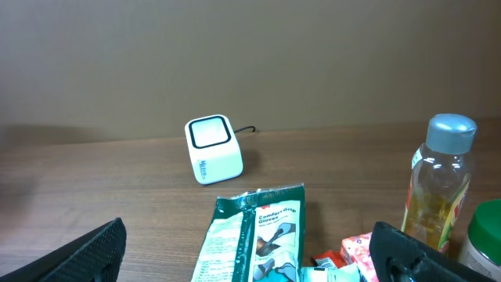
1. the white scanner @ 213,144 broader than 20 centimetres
Nope
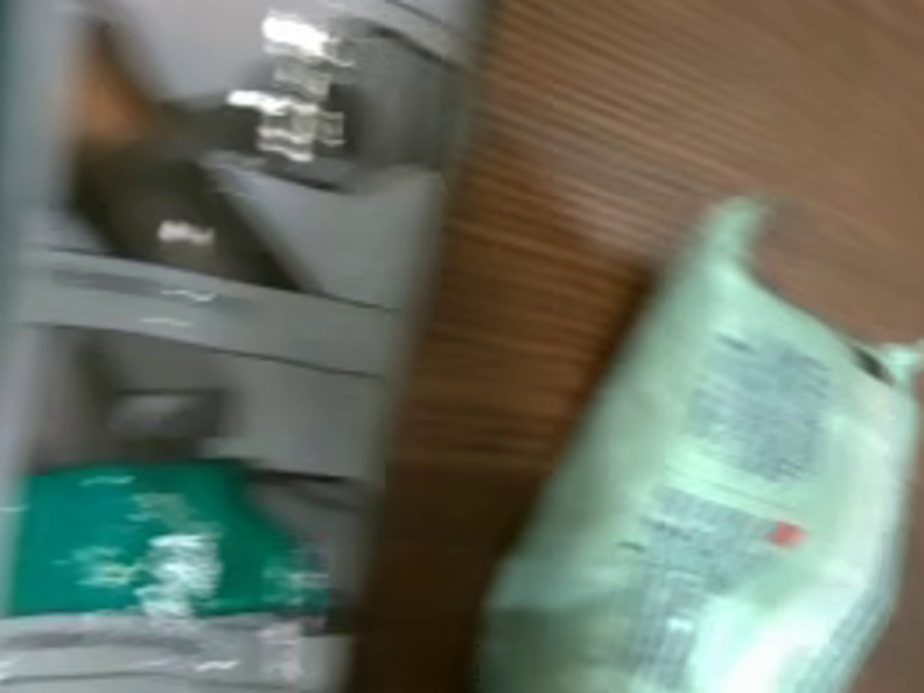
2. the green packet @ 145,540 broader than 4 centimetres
Nope
